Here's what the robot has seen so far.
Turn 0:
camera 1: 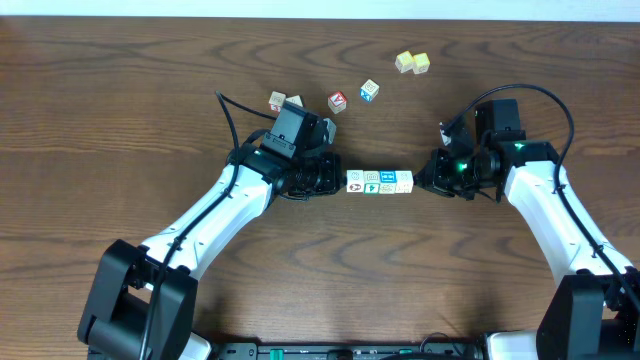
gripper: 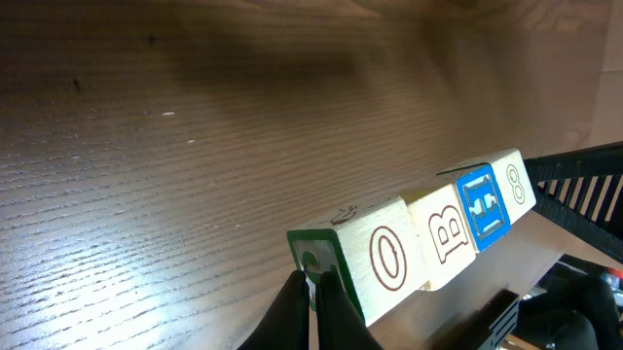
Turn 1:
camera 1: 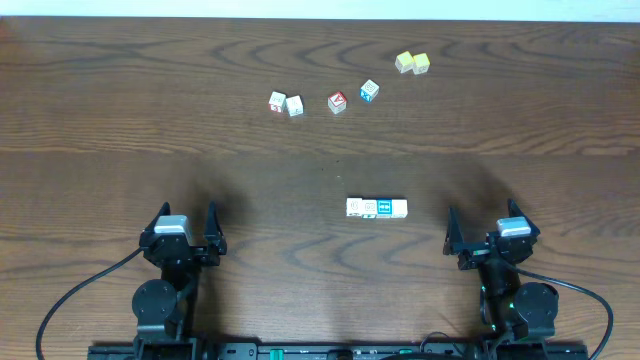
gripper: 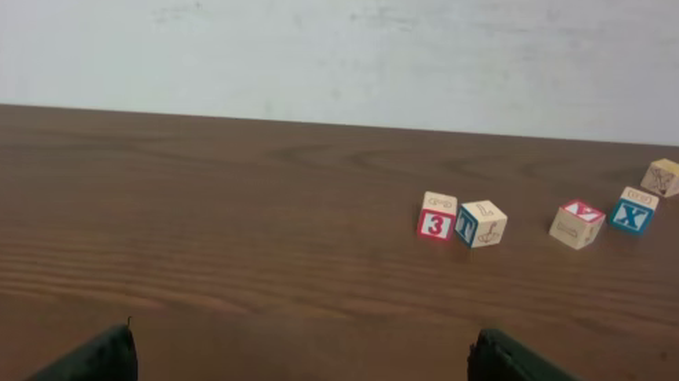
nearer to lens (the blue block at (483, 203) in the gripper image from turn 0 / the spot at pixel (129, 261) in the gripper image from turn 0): blue block at (483, 203) in the gripper image from turn 0
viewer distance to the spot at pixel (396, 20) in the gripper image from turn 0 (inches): 9.9
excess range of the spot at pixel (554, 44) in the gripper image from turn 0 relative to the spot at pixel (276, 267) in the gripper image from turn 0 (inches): 9.8
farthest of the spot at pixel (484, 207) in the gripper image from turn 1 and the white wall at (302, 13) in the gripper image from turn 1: white wall at (302, 13) in the gripper image from turn 1
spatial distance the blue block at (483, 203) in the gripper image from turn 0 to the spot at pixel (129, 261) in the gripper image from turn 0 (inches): 6.7
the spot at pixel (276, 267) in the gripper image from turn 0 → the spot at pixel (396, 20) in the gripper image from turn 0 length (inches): 8.4
